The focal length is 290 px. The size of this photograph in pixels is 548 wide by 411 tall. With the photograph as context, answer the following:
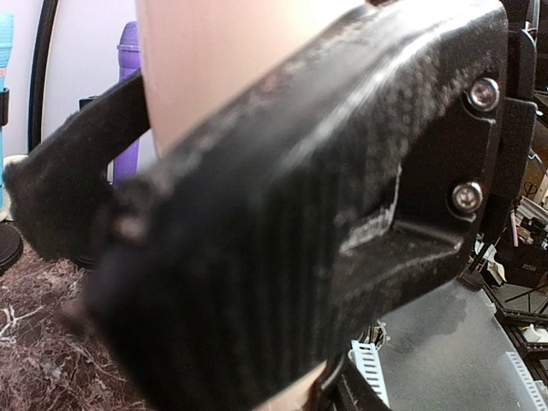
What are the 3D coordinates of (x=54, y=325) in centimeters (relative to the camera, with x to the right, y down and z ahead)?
(-24.4, 13.6, 25.6)

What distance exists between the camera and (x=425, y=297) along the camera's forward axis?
519mm

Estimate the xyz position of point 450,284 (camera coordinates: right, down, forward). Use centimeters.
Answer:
(44.1, 18.7, 59.4)

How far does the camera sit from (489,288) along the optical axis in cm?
61.0

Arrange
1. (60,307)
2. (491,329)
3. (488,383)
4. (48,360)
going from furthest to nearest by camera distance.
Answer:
(491,329), (488,383), (60,307), (48,360)

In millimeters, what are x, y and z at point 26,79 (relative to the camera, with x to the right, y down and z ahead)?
(-612, -325, 525)

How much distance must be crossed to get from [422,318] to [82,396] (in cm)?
52.8

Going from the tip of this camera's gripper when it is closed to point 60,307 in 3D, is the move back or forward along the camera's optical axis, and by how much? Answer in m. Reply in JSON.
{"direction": "forward", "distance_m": 0.188}

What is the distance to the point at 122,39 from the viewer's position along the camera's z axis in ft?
0.853

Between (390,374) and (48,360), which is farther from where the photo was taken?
(390,374)

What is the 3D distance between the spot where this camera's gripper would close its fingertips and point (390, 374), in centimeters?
33.7

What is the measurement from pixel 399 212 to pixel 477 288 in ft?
2.535

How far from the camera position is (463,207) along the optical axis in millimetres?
54

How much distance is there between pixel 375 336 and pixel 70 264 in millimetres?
458

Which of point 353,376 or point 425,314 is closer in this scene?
point 353,376

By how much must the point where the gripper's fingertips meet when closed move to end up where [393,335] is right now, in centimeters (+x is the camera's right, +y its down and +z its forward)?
(19.7, 14.8, 31.1)

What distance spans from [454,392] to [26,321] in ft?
1.878

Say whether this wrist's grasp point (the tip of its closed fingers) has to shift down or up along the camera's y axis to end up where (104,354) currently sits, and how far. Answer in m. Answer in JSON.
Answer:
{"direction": "down", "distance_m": 0.104}

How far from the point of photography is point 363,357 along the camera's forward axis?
0.351 meters

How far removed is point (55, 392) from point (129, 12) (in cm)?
70.7

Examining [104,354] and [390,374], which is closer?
[104,354]

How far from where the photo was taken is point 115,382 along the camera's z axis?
232mm

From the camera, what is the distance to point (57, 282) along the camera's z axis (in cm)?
31.2

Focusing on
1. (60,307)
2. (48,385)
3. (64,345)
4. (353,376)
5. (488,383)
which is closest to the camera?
(353,376)

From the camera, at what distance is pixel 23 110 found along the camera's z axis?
556 millimetres

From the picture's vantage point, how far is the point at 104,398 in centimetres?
21.2

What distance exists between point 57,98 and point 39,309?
1.958ft
